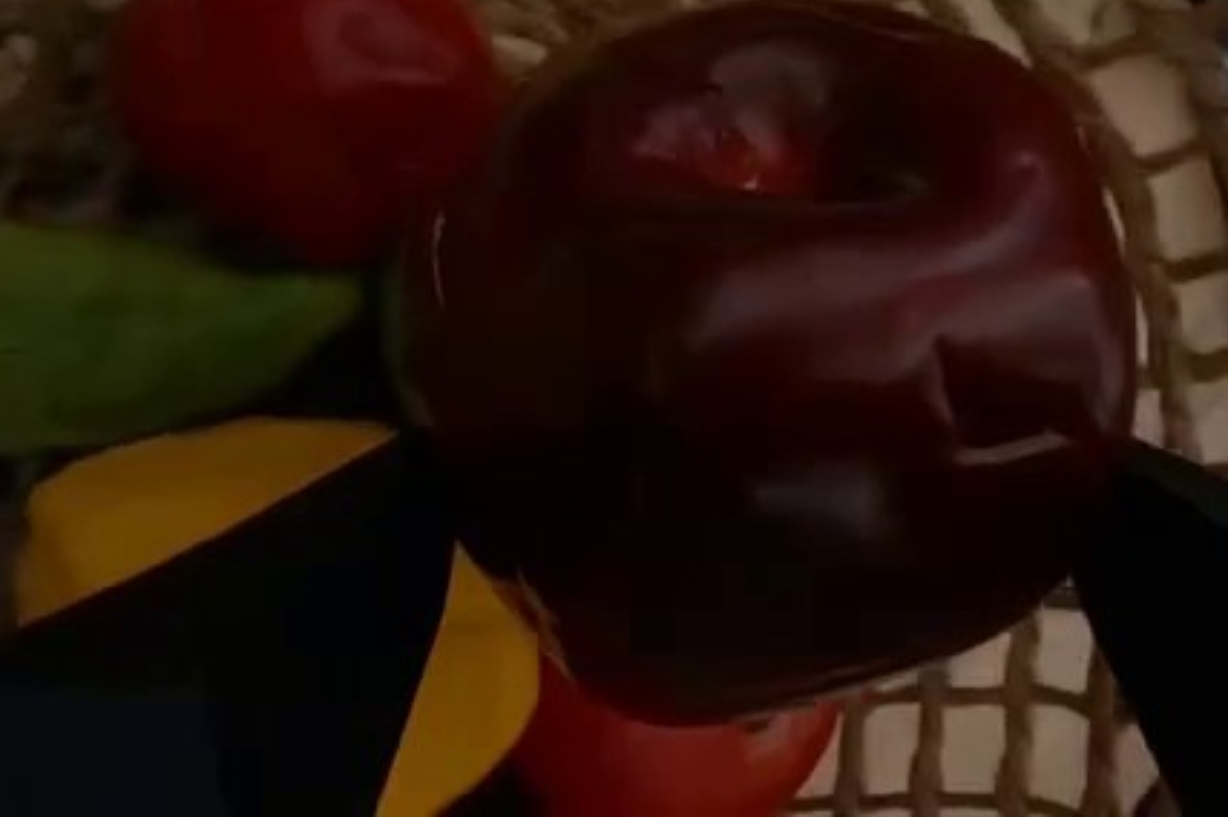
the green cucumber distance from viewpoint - 0.144 m.
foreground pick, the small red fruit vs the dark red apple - The dark red apple.
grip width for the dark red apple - 0.066 m.
